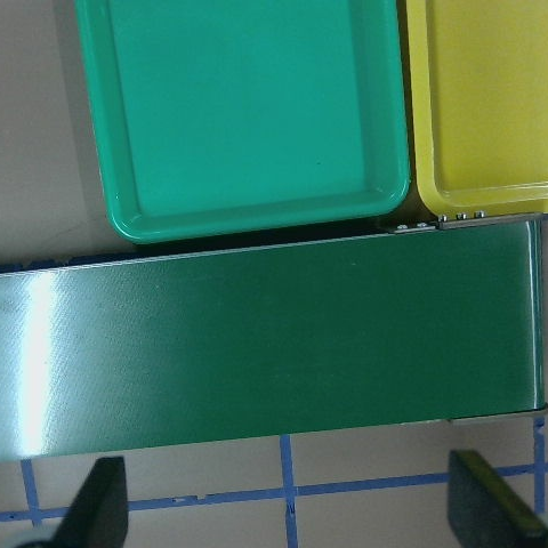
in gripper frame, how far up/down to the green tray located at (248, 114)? up 6.3 inches
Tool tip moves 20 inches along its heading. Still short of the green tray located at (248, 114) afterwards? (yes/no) no
